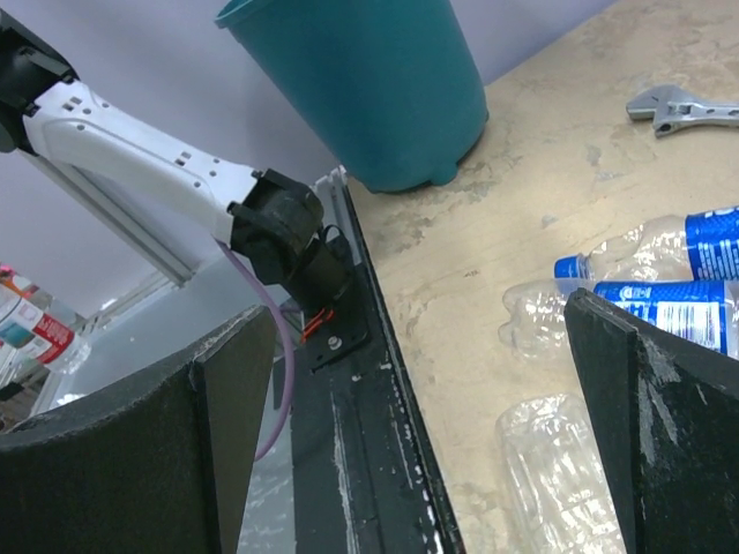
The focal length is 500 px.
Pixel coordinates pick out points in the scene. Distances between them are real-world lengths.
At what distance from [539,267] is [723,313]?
0.170m

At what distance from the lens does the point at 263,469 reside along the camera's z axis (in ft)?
1.414

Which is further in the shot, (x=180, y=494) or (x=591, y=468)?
(x=591, y=468)

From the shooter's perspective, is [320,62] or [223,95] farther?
[223,95]

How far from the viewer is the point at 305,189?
458 millimetres

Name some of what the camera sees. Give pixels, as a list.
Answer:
- clear flattened bottle (560, 485)

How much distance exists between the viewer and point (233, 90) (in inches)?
27.55

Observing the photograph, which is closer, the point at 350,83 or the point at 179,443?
the point at 179,443

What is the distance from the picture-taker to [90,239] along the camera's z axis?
80.0 centimetres

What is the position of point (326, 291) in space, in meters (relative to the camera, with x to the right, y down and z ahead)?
(-0.042, 0.015, 0.511)

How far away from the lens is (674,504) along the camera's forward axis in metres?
0.082

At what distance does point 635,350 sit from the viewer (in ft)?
0.303

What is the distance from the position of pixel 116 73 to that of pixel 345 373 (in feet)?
1.675

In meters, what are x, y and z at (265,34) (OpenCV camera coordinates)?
(-0.094, -0.222, 0.466)

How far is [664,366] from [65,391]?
86.5 cm

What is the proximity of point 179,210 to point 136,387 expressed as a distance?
396 millimetres

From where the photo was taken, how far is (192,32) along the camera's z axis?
2.164 feet

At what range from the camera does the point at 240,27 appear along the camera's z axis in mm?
463
